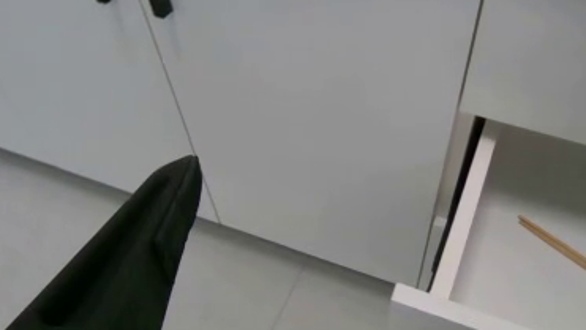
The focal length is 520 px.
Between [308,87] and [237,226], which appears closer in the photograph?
[308,87]

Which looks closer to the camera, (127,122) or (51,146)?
(127,122)

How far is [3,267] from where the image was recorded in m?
1.111

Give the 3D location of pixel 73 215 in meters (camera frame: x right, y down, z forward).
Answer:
(-0.469, 0.112, 1.172)

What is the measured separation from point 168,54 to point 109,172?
38.8 centimetres

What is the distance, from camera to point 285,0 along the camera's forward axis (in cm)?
53.3

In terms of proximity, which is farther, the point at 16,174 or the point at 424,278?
the point at 16,174

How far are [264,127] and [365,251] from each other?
0.272 m

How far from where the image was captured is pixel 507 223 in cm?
64.0

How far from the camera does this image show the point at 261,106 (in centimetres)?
66.6

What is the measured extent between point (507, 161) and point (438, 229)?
13.9 cm

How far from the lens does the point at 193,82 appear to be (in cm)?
69.2

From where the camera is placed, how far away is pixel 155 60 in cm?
69.4

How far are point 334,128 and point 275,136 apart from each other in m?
0.095

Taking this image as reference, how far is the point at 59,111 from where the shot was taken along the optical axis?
895mm

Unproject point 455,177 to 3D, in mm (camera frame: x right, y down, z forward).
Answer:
(200, 15, 608)

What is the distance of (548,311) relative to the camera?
56.2 centimetres
